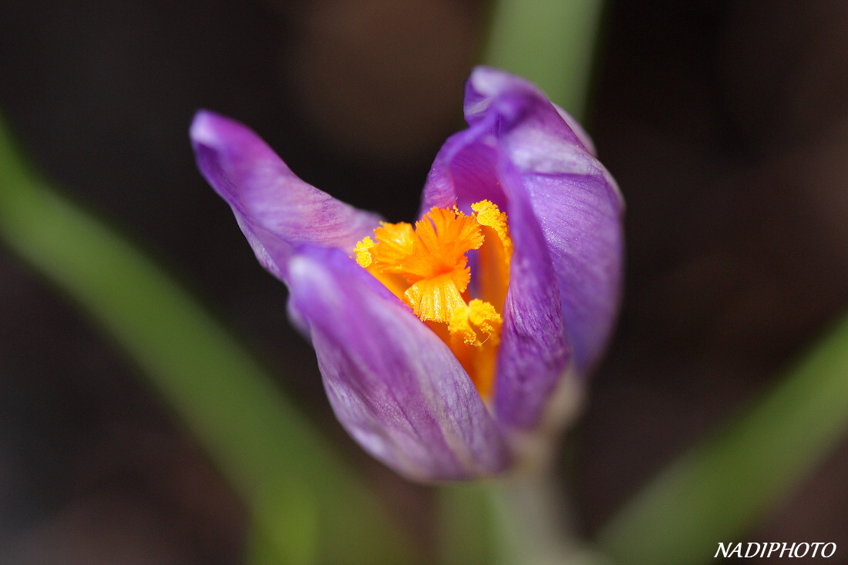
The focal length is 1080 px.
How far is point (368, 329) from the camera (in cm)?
8.6
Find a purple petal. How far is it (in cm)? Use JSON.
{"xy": [528, 272], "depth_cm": 8.8}
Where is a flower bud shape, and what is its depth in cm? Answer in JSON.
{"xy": [445, 280], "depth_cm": 9.6}
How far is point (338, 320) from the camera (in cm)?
8.5
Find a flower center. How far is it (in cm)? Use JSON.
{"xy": [450, 278], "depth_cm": 9.6}
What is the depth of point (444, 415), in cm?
9.2
